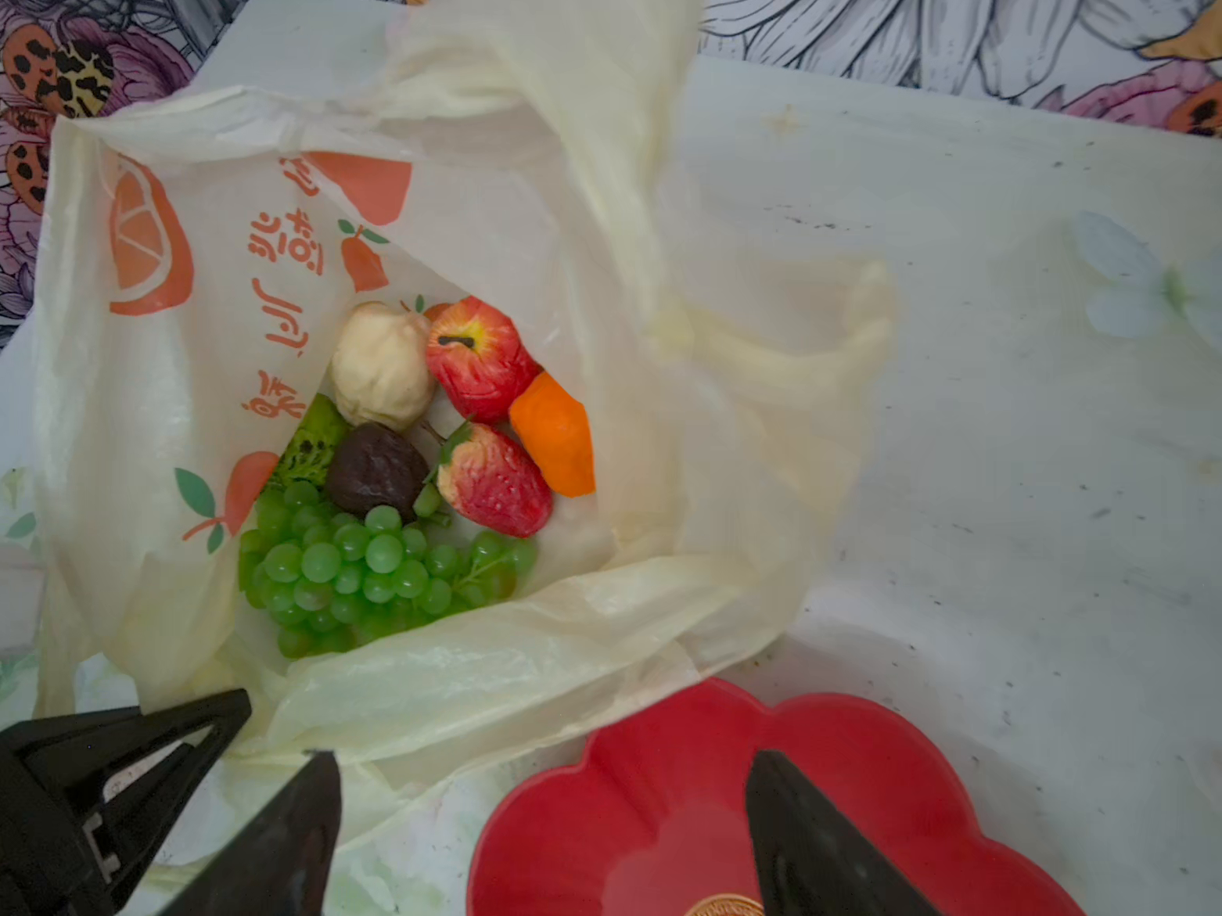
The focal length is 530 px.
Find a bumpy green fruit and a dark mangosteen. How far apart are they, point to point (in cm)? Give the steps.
Bumpy green fruit: at (314, 448), depth ≈ 30.5 cm
Dark mangosteen: at (376, 470), depth ≈ 29.3 cm
Gap across the image ≈ 4.2 cm
Depth gap = 30.5 − 29.3 = 1.2 cm
Straight-line distance = √(gap across the image² + depth gap²) = √(4.2² + 1.2²) = 4.4 cm
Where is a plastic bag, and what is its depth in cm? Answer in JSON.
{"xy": [167, 391], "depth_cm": 20.9}
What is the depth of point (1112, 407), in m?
0.296
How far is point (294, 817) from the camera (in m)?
0.075
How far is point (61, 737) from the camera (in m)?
0.194
